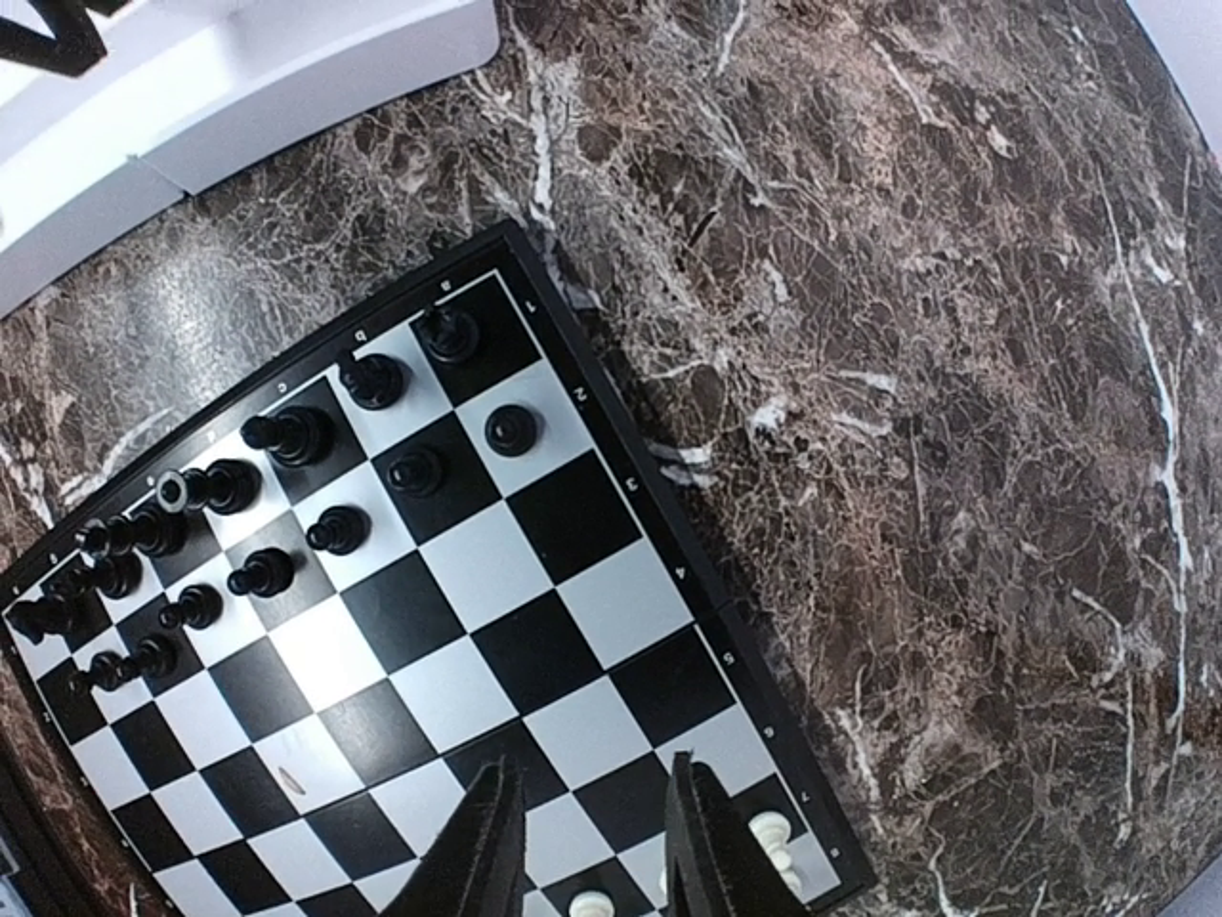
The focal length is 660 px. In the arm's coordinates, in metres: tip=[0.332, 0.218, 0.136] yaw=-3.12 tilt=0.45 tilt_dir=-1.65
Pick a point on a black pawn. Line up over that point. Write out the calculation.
Black pawn: at (264, 574)
Where the gripper would land: (581, 628)
Offset right in the picture ≈ -0.102 m
Offset up in the picture ≈ 0.018 m
Picture right, in the arm's axes = (cos(yaw), sin(yaw)) = (cos(-3.12), sin(-3.12)) = (-1.000, -0.022)
Picture up, in the arm's axes = (-sin(yaw), cos(yaw)) = (0.022, -1.000)
Move = offset right × picture right + offset up × picture up = -0.102 × (-1.000, -0.022) + 0.018 × (0.022, -1.000) = (0.102, -0.016) m
Target = tip + move = (0.332, 0.218) + (0.102, -0.016) = (0.434, 0.202) m
Distance to move = √(0.102² + (-0.016)²) = 0.103 m
Lined up before the move (within 0.02 m)? 0.103 ≥ 0.02, so no
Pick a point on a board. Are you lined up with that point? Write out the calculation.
Board: at (537, 612)
Where the gripper would land: (581, 628)
Offset right in the picture ≈ -0.014 m
Offset up in the picture ≈ 0.006 m
Picture right, in the arm's axes = (cos(yaw), sin(yaw)) = (cos(-3.12), sin(-3.12)) = (-1.000, -0.022)
Picture up, in the arm's axes = (-sin(yaw), cos(yaw)) = (0.022, -1.000)
Move = offset right × picture right + offset up × picture up = -0.014 × (-1.000, -0.022) + 0.006 × (0.022, -1.000) = (0.014, -0.006) m
Target = tip + move = (0.332, 0.218) + (0.014, -0.006) = (0.346, 0.212) m
Distance to move = √(0.014² + (-0.006)²) = 0.015 m
Lined up (within 0.02 m)? 0.015 < 0.02, so yes
